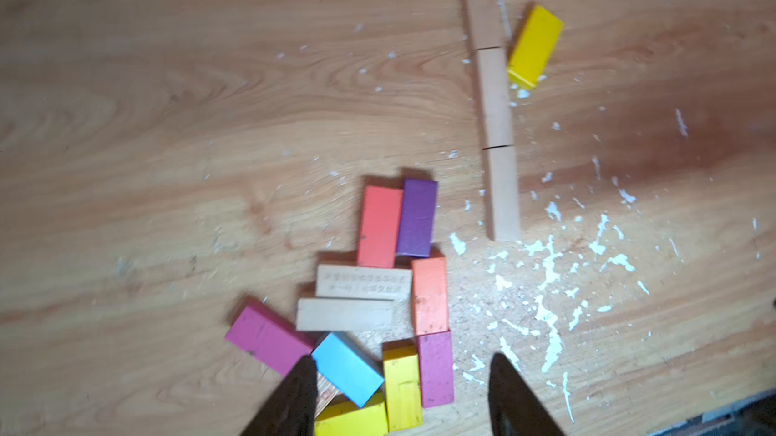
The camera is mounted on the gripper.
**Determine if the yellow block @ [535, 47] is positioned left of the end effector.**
no

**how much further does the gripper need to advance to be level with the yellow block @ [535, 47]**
About 22.2 centimeters.

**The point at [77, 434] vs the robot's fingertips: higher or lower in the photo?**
Lower.

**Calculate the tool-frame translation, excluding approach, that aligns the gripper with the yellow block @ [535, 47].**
Right 11.2 centimeters, then up 7.7 centimeters.

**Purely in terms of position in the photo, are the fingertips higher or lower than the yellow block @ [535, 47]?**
Lower.

